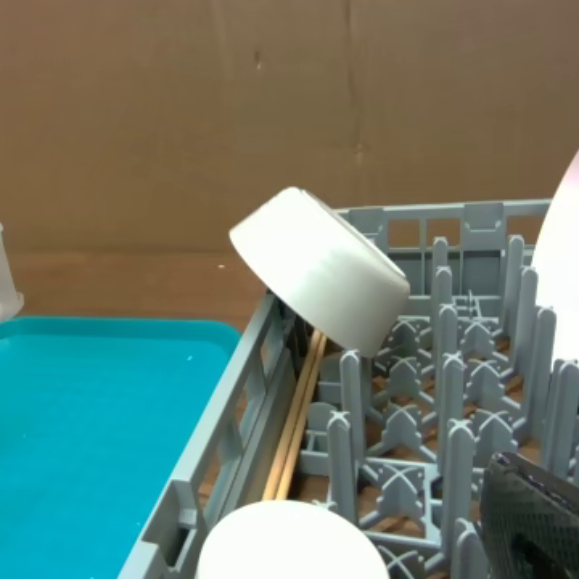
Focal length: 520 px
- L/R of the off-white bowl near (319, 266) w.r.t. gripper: right
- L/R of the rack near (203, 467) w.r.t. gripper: left
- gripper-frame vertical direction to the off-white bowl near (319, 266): down
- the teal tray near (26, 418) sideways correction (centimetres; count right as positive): -17.0
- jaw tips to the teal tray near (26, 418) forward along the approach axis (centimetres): 27.3
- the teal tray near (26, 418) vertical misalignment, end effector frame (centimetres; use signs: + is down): 20.6
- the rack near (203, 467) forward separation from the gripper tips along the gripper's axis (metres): 0.101
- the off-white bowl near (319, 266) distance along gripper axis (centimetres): 18.2
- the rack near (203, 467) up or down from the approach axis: down
